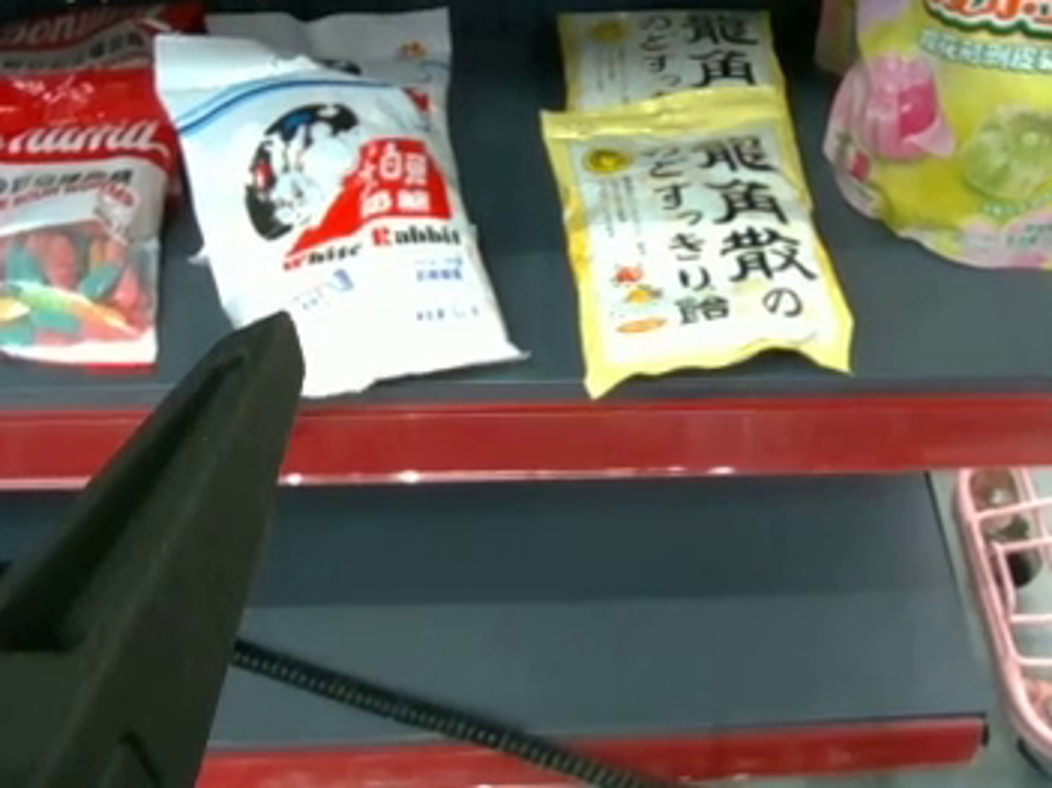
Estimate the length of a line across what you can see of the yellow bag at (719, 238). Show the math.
Actual size: about 12.2 cm
Edge pixels: (569, 261), (812, 225)
Apparent size = sqrt((812 - 569)^2 + (261 - 225)^2) = 246 px
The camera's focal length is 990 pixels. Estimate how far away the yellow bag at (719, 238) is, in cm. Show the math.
Depth = focal length * actual size / apparent size = 990 * 12.2 / 246 = 49.1 cm
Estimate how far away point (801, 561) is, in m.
0.812
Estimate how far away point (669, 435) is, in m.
0.454
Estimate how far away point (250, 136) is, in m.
0.457
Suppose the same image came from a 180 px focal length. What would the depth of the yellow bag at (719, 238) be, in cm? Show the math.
Depth = focal length * actual size / apparent size = 180 * 12.2 / 246 = 8.9 cm
